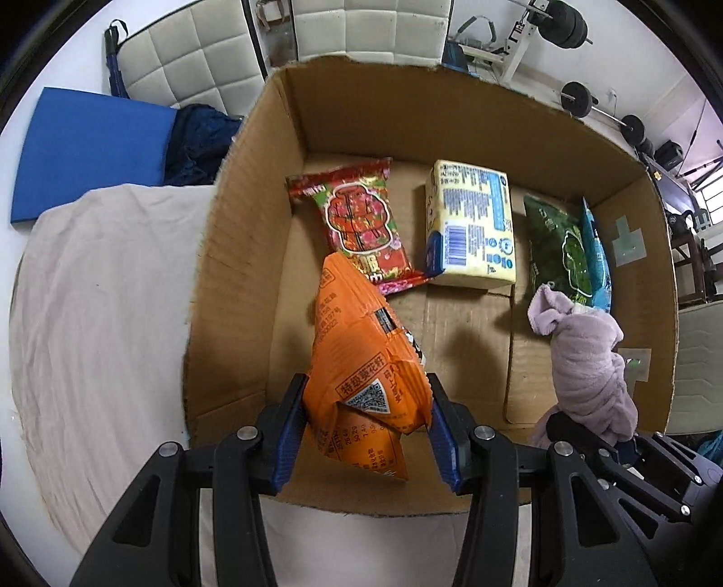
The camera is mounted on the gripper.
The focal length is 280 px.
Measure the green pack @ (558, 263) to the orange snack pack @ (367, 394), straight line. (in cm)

Best guess: 19.9 centimetres.

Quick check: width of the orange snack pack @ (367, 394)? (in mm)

Looks like 41 millimetres.

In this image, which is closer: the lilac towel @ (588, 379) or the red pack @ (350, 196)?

The lilac towel is closest.

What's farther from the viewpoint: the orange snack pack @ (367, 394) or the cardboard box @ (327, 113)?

I think the cardboard box.

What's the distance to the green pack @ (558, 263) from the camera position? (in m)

Depth: 0.187 metres.

